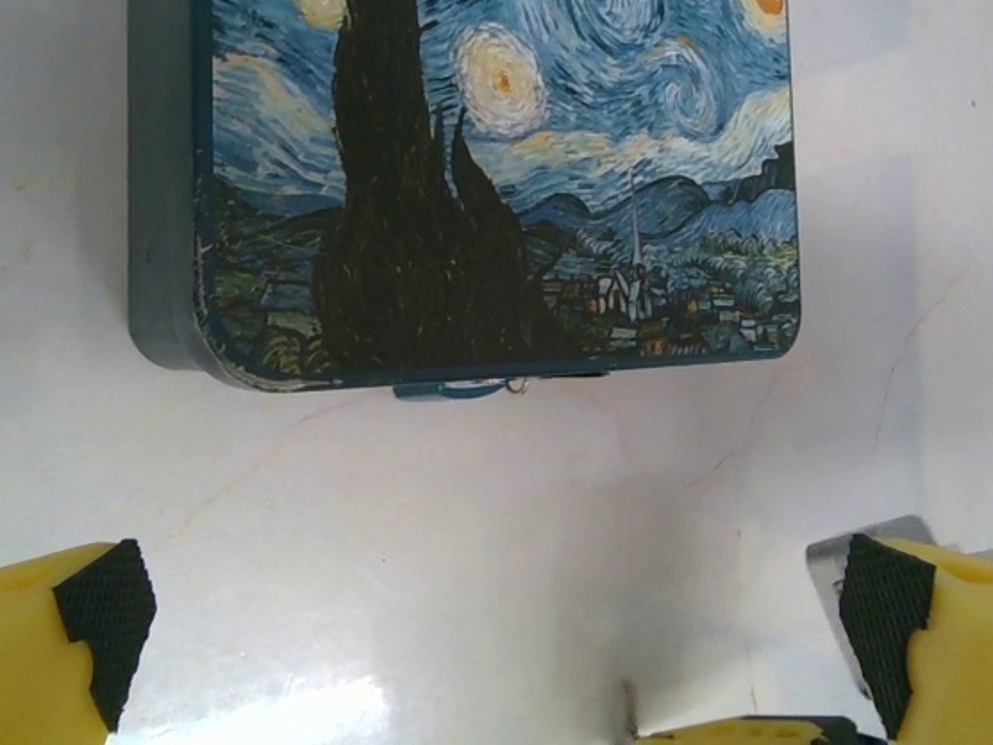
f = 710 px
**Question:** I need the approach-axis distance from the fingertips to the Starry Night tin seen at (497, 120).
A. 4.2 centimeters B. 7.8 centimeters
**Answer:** B

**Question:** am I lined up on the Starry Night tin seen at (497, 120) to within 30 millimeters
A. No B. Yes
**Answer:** A

